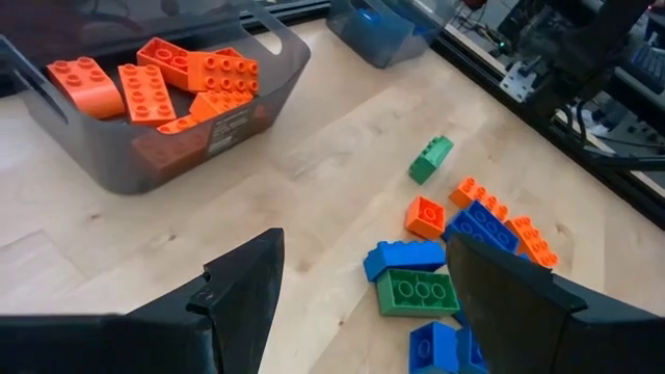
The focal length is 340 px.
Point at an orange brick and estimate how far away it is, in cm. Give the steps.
Pixel: (426, 213)
Endpoints: (407, 210), (443, 226)
Span in the image = sqrt((443 - 407)^2 + (226 - 210)^2) = 39 px
True span: about 3.8 cm
Distance = focal length * true span / span in the image = 340 * 3.8 / 39 = 33.1 cm
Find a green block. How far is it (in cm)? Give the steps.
Pixel: (417, 292)
Endpoints: (418, 271), (418, 316)
Span in the image = 316 - 271 = 45 px
True span: about 3.6 cm
Distance = focal length * true span / span in the image = 340 * 3.6 / 45 = 27.2 cm
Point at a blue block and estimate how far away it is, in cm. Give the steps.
Pixel: (432, 339)
Endpoints: (409, 348), (456, 348)
Span in the image = 456 - 409 = 47 px
True span: about 3.5 cm
Distance = focal length * true span / span in the image = 340 * 3.5 / 47 = 25.3 cm
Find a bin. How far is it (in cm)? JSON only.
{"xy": [107, 143], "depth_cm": 19.7}
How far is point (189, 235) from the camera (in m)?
0.25
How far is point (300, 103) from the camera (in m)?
0.39
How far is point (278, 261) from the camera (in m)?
0.10
